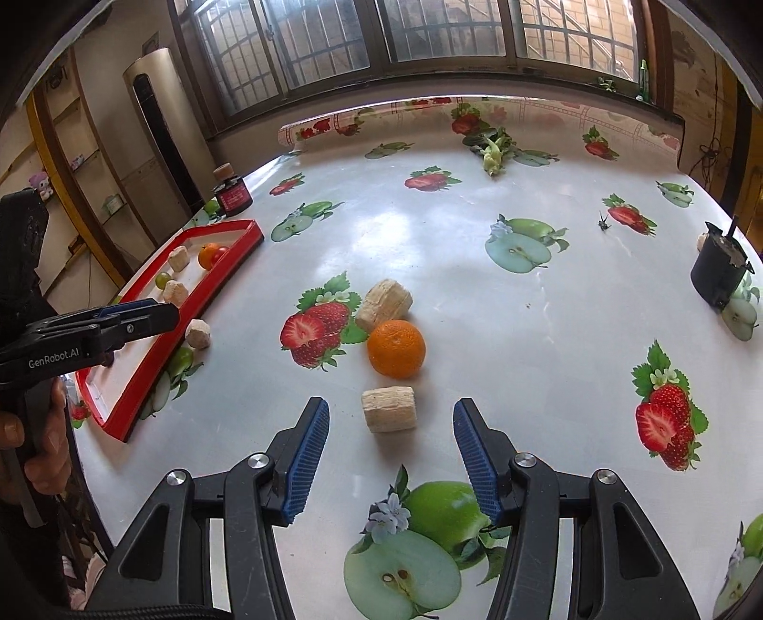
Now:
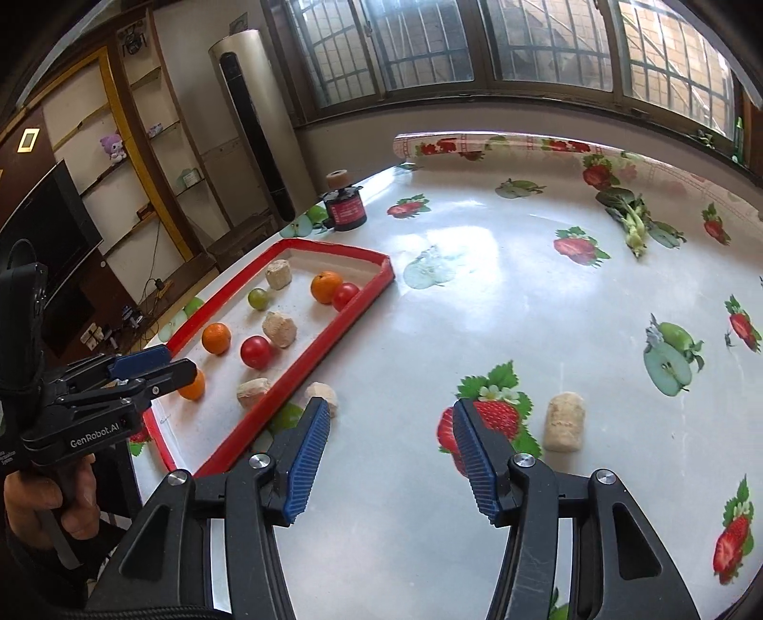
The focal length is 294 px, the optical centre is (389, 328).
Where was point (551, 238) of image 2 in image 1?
[404, 179]
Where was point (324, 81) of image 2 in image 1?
[231, 89]
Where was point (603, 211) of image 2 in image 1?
[466, 150]
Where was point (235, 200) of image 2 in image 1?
[157, 219]
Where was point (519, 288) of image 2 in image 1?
[363, 220]
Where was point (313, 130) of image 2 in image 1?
[223, 139]
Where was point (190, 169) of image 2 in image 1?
[113, 195]
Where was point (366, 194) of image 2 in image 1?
[252, 182]
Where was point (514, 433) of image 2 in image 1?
[343, 324]
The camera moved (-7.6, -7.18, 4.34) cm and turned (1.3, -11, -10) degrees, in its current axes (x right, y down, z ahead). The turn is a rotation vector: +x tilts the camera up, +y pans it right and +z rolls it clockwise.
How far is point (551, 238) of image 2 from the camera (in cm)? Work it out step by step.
Same point in image 1: (404, 179)
Lens distortion: too large to triangulate
Depth ≈ 31.3 cm
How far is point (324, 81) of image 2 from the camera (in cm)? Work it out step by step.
Same point in image 1: (231, 89)
Lens distortion: too large to triangulate
Depth ≈ 150.9 cm
